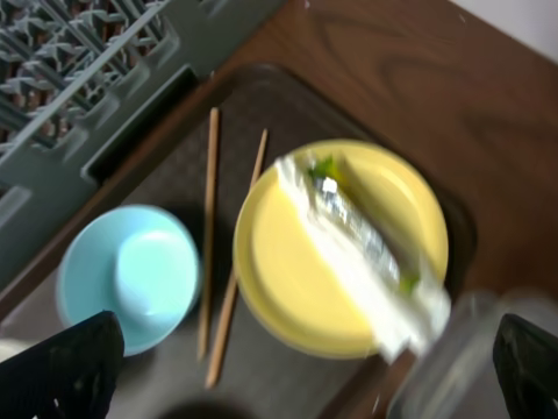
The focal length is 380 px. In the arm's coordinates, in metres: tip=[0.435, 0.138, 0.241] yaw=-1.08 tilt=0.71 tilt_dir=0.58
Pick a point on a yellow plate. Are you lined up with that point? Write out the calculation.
Yellow plate: at (300, 304)
Going straight down, the gripper lands at: (324, 325)
Offset right in the image ≈ -0.022 m
Offset up in the image ≈ 0.018 m
Image right, in the arm's axes = (cos(yaw), sin(yaw)) = (cos(-1.08), sin(-1.08)) = (0.471, -0.882)
Image up, in the arm's axes = (-sin(yaw), cos(yaw)) = (0.882, 0.471)
Move = offset right × image right + offset up × image up = -0.022 × (0.471, -0.882) + 0.018 × (0.882, 0.471) = (0.006, 0.028) m
New position = tip + move = (0.435, 0.138) + (0.006, 0.028) = (0.441, 0.166) m
Length of the move = √(0.006² + 0.028²) = 0.029 m
Lined up (within 0.02 m)? 0.029 ≥ 0.02, so no
